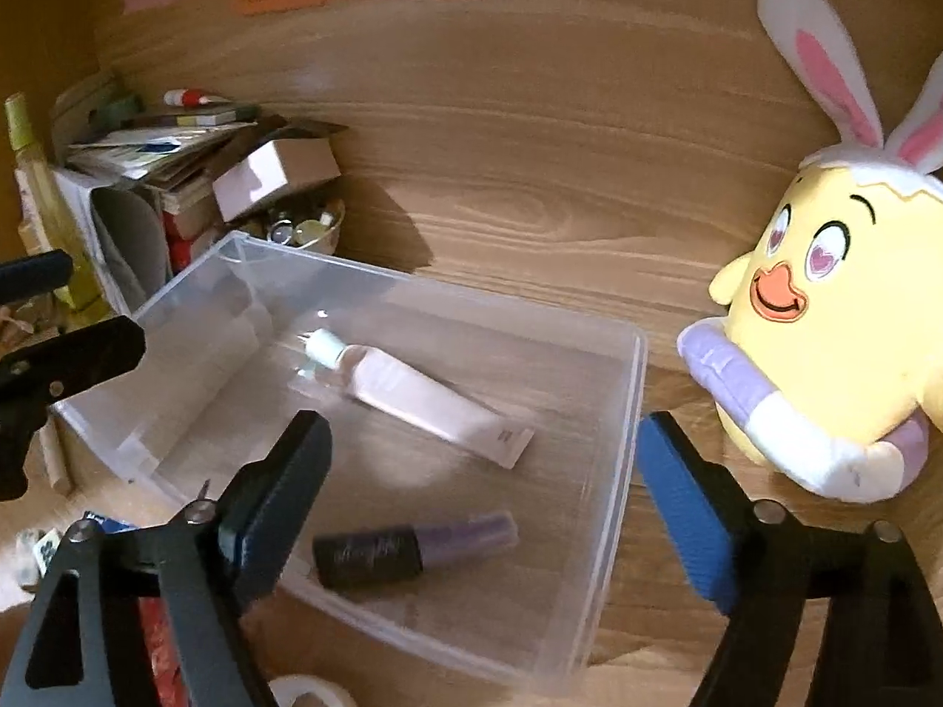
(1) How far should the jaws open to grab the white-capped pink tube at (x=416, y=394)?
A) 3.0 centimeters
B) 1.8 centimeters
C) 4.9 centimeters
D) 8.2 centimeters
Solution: A) 3.0 centimeters
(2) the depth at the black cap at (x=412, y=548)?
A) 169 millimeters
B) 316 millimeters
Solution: A) 169 millimeters
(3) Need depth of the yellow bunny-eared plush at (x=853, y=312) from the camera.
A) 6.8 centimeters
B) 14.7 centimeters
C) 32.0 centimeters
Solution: B) 14.7 centimeters
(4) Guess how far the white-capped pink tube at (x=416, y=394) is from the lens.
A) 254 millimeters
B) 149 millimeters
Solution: A) 254 millimeters
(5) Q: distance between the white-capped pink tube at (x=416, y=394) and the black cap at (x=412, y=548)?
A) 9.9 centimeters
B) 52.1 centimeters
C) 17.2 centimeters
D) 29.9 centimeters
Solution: A) 9.9 centimeters
